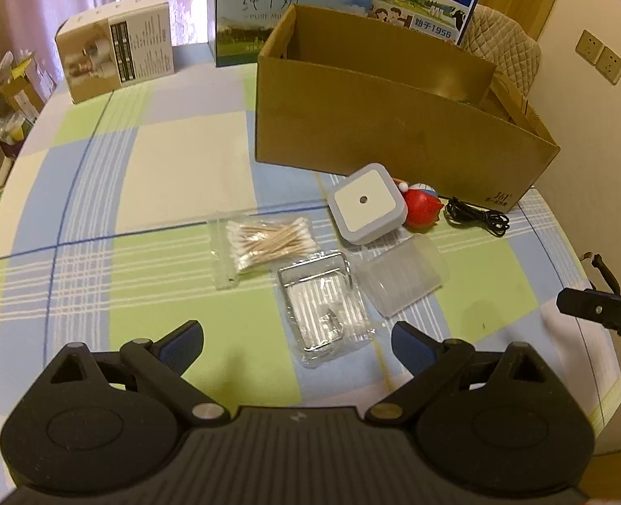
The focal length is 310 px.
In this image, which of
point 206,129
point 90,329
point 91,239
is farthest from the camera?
point 206,129

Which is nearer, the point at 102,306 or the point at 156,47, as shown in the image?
the point at 102,306

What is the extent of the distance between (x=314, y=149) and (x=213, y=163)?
11.3 centimetres

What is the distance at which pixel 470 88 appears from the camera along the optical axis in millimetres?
397

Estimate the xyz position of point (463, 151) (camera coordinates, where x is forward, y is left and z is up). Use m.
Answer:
(0.276, -0.160, 0.104)

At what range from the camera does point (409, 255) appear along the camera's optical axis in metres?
0.294

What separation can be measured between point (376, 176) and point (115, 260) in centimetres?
25.6

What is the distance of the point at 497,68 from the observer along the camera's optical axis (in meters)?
0.350

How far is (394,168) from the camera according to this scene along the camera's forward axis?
312mm

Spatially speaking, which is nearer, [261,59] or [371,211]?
[261,59]

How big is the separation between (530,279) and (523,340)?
0.281 feet

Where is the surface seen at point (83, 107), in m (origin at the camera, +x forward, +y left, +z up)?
(0.341, 0.358, 0.231)

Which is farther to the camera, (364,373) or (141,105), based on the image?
(141,105)

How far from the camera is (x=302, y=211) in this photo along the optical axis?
0.989 feet

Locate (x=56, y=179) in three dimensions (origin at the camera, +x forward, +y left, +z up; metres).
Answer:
(0.271, 0.313, 0.091)

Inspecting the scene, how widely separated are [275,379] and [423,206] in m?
0.206

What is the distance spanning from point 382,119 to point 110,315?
0.983ft

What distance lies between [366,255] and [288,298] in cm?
8.8

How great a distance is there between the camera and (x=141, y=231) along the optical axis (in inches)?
10.26

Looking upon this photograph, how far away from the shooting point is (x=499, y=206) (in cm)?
34.3

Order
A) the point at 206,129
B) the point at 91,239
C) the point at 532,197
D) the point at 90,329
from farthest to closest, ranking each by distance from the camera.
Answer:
the point at 532,197
the point at 206,129
the point at 91,239
the point at 90,329

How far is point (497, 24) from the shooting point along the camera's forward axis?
50.6 cm

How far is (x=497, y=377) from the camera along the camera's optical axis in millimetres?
66
